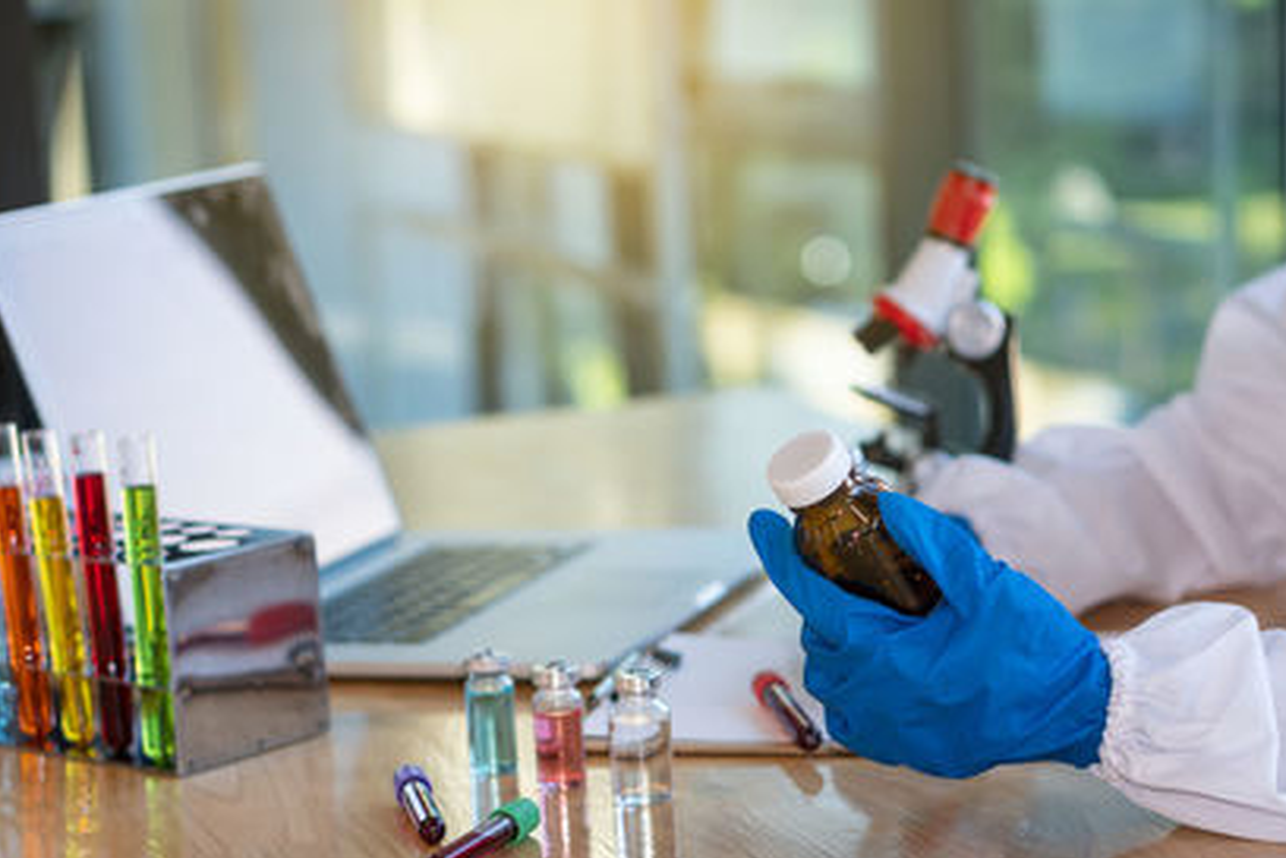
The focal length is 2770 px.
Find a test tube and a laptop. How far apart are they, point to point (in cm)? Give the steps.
Test tube: pixel (146, 594), depth ≈ 119.7 cm
Laptop: pixel (294, 436), depth ≈ 155.9 cm
Gap across the image ≈ 7.2 cm
Depth gap = 155.9 - 119.7 = 36.2 cm
Straight-line distance = √(gap across the image² + depth gap²) = √(7.2² + 36.2²) = 36.9 cm
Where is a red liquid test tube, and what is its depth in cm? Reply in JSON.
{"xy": [102, 591], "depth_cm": 122.0}
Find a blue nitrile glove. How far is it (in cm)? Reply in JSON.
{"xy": [944, 654], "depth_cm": 107.6}
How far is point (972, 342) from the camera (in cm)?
147.4
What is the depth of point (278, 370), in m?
1.56
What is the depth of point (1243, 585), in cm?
146.5
